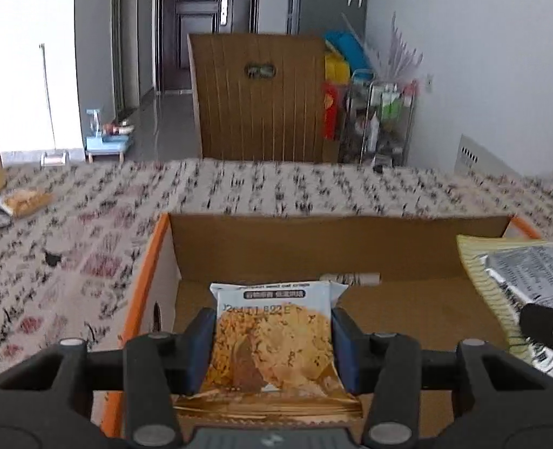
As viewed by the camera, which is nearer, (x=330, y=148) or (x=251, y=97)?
(x=251, y=97)

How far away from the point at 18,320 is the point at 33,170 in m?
0.37

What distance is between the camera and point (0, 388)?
0.07m

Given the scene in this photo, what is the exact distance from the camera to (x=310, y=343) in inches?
5.07

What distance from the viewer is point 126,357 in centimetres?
8.5

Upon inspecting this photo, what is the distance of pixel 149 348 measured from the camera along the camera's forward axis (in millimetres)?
90

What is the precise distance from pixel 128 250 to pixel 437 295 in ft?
1.00

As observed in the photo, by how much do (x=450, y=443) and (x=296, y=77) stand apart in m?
1.14

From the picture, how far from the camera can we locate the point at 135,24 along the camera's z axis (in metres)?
3.33

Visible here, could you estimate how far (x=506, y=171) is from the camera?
118.9 centimetres

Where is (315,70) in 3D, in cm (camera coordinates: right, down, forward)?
(11.4, -44.8, 111.3)

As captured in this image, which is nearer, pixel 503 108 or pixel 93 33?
pixel 503 108

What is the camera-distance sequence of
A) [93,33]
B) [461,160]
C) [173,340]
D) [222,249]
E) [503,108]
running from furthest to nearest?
[93,33] → [461,160] → [503,108] → [222,249] → [173,340]

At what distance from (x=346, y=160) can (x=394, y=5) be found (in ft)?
3.43

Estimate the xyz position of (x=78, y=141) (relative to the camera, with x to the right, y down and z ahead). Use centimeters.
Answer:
(-137.9, -57.3, 252.8)

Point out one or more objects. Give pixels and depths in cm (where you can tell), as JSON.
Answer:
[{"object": "yellow striped packet", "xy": [484, 273], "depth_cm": 23.1}, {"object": "cookie packet", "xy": [274, 344]}, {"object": "silver snack bag", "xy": [535, 273], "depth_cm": 20.4}]

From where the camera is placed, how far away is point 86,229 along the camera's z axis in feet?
1.37

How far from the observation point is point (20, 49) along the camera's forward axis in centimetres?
212.6
